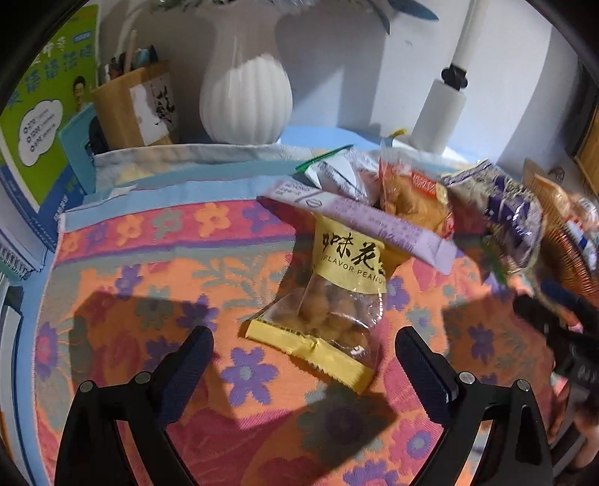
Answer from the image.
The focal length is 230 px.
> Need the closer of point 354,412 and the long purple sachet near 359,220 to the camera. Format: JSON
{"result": "point 354,412"}
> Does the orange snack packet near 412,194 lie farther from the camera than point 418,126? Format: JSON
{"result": false}
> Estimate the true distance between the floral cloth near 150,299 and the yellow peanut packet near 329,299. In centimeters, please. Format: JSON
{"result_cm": 10.7}
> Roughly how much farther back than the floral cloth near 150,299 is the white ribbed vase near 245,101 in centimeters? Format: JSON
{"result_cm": 3.5}
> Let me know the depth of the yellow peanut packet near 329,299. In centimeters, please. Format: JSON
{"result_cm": 10.3}
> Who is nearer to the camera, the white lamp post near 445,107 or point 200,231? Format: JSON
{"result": "point 200,231"}
